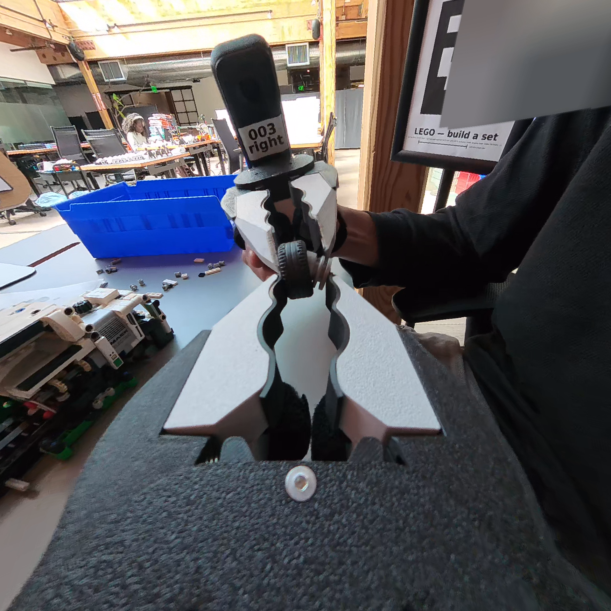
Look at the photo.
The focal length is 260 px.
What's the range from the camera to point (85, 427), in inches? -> 8.0 inches
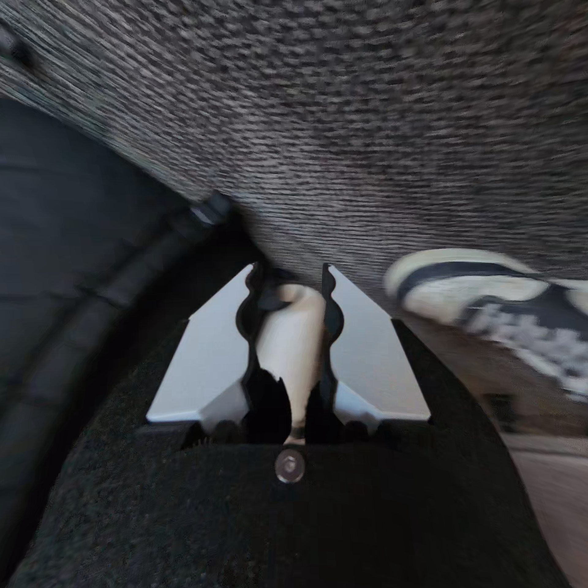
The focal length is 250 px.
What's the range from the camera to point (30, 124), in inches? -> 9.1 inches
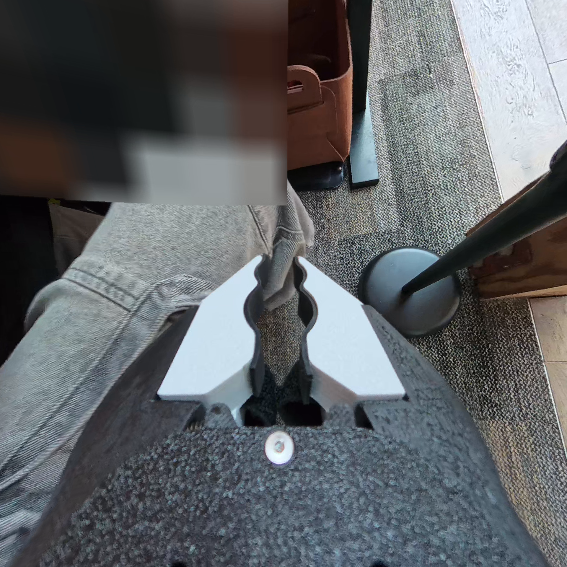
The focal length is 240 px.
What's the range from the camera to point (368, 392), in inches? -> 2.5 inches
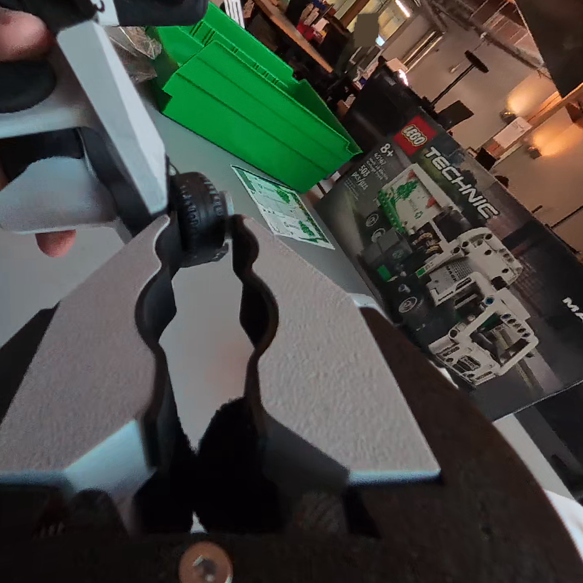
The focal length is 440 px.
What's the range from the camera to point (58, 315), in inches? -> 3.4 inches
